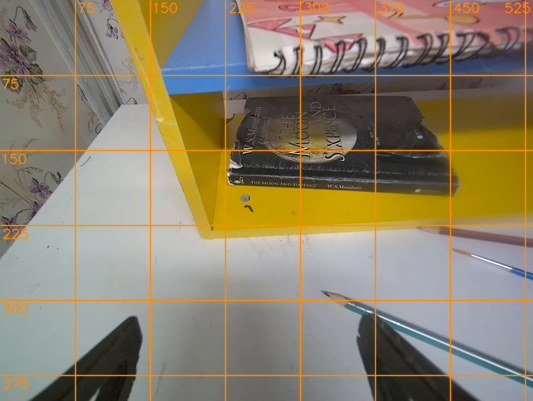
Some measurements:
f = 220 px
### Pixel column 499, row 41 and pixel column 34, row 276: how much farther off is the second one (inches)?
3.7 inches

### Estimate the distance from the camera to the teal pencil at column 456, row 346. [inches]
6.3 inches

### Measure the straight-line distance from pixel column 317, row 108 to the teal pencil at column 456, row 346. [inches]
10.1 inches

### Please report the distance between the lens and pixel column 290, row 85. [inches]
4.2 inches

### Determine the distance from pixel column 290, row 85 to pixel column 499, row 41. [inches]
3.3 inches

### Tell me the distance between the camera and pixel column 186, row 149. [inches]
5.6 inches

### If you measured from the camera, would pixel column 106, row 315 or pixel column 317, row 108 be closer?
pixel column 106, row 315

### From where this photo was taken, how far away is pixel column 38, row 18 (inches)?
11.4 inches

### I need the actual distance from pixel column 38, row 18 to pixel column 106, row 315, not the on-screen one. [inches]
15.5 inches

